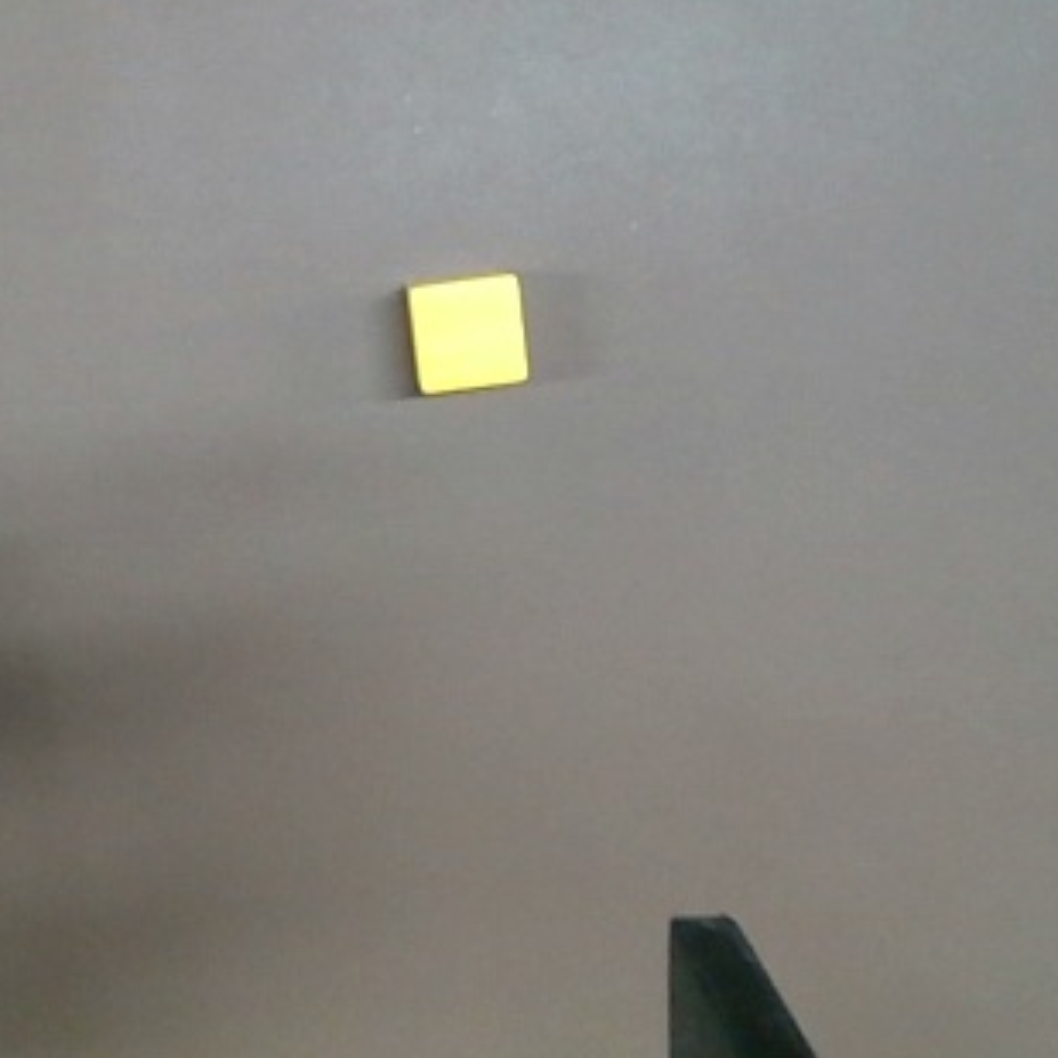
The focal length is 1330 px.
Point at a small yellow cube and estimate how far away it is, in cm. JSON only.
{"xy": [470, 320], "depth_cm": 63.0}
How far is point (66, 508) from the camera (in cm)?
67.7
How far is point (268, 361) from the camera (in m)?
0.664
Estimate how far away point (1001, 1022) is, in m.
0.718
